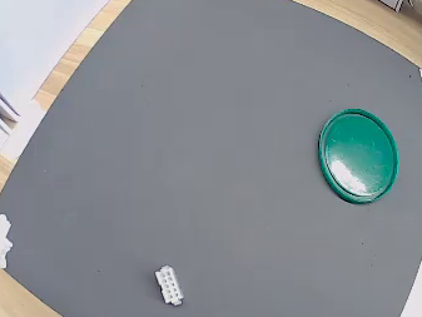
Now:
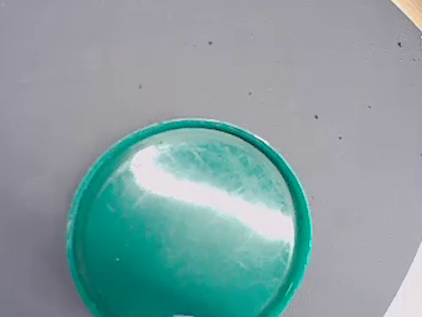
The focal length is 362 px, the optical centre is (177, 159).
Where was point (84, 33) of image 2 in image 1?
[301, 81]
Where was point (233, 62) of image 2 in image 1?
[355, 91]
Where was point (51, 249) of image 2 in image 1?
[308, 164]
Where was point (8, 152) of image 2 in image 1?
[281, 126]
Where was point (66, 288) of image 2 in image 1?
[316, 181]
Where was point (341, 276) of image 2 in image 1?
[410, 168]
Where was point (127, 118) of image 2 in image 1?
[327, 112]
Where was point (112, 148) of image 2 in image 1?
[327, 120]
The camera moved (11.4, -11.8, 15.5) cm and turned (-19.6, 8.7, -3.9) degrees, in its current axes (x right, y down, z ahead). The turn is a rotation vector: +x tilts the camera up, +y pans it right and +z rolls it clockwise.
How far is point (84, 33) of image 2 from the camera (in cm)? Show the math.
Match in image 1: (301, 81)
Lens distortion: too large to triangulate
Depth ≈ 12.4 cm
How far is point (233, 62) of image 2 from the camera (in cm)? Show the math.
Match in image 1: (355, 91)
Lens distortion: too large to triangulate
Depth ≈ 12.6 cm
